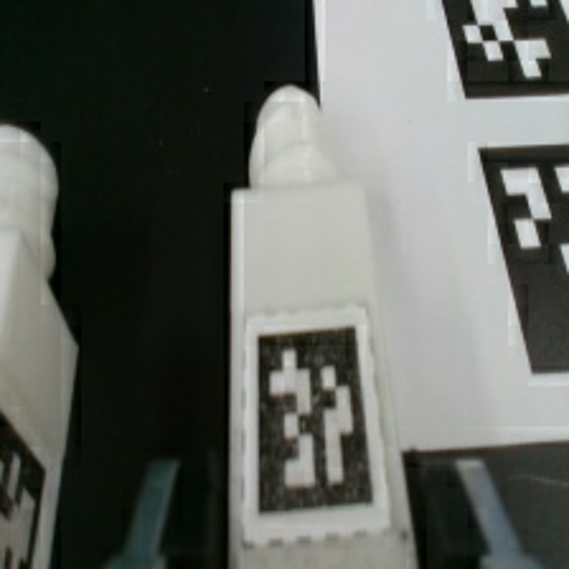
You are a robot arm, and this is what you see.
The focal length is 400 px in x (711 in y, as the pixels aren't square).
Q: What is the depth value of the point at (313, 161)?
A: About 0.099 meters.
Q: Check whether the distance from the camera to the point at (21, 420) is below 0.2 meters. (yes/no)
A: Yes.
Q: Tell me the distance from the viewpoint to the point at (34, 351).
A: About 0.090 meters.
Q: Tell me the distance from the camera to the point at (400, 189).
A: About 0.131 meters.
